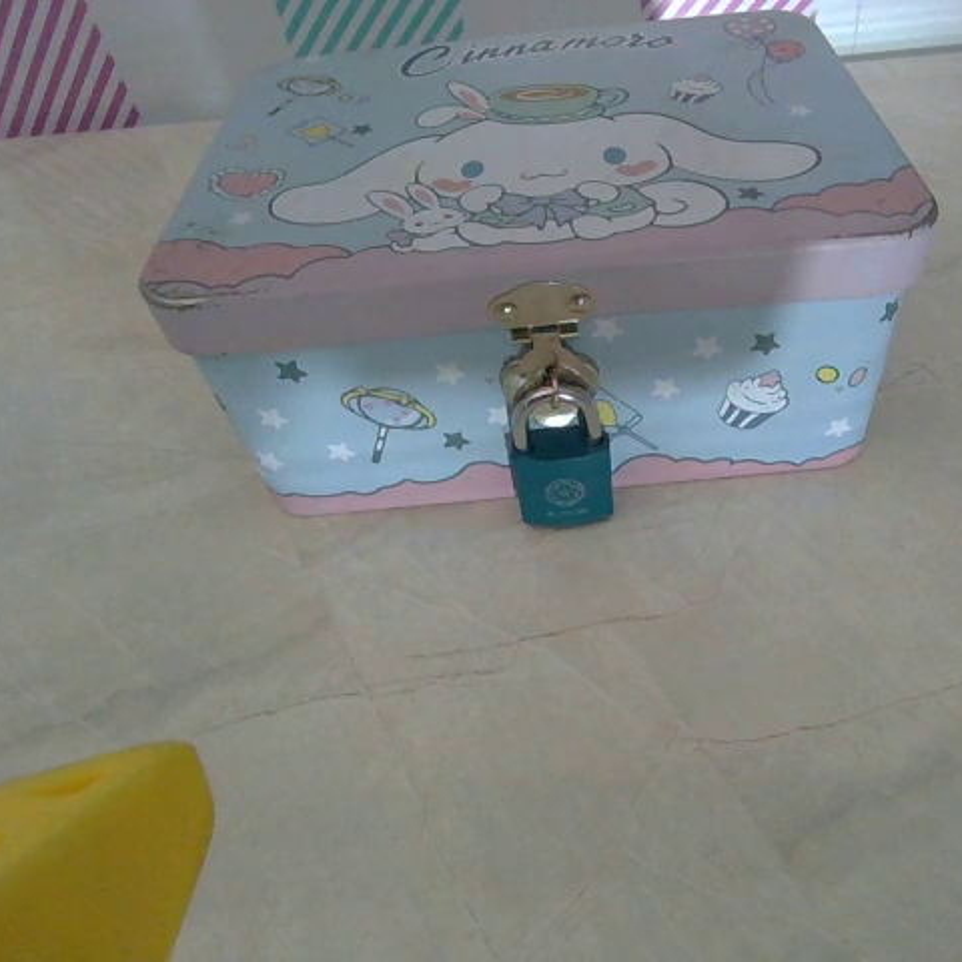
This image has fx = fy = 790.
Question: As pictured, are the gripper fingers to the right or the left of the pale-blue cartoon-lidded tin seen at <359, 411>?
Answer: right

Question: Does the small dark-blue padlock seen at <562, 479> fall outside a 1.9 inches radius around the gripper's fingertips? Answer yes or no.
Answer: yes

